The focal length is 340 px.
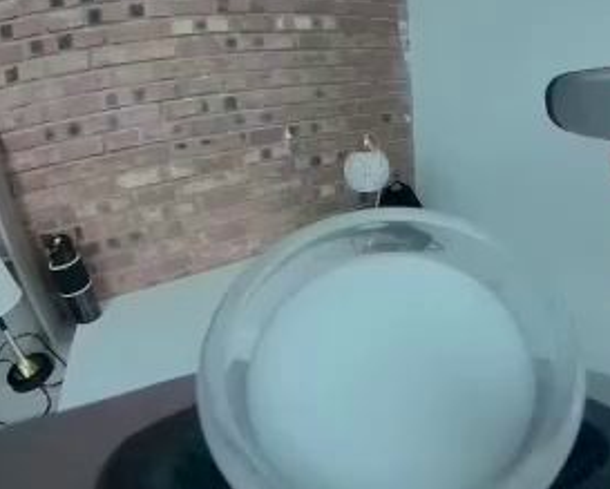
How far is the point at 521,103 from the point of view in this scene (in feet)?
2.544

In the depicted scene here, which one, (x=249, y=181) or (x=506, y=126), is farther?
(x=249, y=181)

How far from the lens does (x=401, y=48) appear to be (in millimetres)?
1088

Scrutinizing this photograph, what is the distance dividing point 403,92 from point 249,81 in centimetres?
59.1

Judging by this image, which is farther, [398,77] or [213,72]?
[398,77]

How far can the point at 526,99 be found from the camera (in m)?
0.757

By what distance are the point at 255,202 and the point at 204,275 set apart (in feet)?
0.950

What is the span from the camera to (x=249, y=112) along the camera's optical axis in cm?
100.1

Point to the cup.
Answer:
(392, 382)

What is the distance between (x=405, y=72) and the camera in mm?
1135

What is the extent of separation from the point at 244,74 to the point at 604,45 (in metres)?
0.992

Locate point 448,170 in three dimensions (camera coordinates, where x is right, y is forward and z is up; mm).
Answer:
(516, 1130, 267)

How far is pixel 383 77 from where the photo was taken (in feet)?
3.644

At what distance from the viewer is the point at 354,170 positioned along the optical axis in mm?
892

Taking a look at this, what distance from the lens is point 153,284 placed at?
108.4 cm

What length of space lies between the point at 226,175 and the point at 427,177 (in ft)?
2.456

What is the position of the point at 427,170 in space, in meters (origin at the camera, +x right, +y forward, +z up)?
(0.473, 1.226, 0.286)

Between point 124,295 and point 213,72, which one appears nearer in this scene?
point 213,72
